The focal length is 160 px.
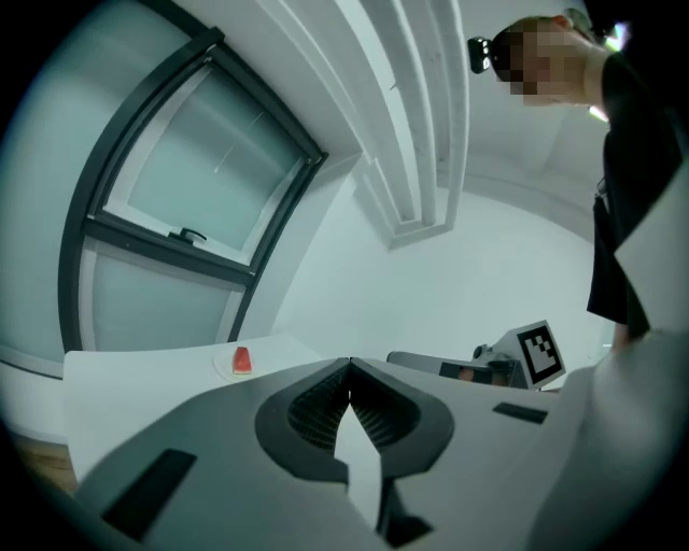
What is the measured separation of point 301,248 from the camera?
0.75m

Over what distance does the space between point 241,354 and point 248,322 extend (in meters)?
0.49

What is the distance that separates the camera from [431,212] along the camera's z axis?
129.2 cm

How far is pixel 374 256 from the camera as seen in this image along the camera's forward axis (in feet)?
4.58

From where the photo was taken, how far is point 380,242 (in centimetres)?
139.9

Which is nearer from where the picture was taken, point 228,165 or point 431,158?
point 228,165

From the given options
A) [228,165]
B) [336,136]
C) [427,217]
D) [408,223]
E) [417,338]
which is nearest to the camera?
[228,165]

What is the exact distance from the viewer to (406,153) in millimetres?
871

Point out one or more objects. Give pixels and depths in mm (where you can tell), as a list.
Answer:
- watermelon slice (242, 361): 371 mm
- table (141, 367)

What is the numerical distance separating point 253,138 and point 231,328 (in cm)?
104.9

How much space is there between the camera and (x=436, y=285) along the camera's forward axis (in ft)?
4.20

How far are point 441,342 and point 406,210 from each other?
122.6 cm

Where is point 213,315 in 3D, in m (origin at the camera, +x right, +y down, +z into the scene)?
(-0.756, 0.225, 0.766)

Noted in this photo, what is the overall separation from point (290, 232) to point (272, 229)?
0.11m

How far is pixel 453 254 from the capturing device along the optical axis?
4.184 ft

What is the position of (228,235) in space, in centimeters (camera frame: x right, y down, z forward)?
(-59.0, -21.0, 70.3)

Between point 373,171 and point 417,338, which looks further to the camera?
point 417,338

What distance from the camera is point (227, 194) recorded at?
0.62m
